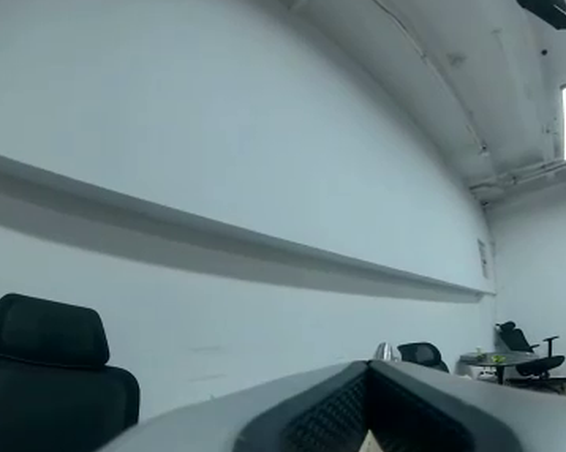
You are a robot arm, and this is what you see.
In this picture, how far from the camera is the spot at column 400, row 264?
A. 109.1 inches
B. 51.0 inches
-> B
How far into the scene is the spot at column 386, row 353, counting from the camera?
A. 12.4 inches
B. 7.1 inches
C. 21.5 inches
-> C
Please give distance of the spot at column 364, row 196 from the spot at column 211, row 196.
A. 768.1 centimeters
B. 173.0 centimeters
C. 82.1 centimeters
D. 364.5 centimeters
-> C
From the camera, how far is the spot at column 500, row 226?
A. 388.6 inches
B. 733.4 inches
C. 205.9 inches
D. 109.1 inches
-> D
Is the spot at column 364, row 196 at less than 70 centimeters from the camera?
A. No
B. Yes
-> A
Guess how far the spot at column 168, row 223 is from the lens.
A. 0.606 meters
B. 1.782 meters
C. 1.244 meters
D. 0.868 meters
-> D
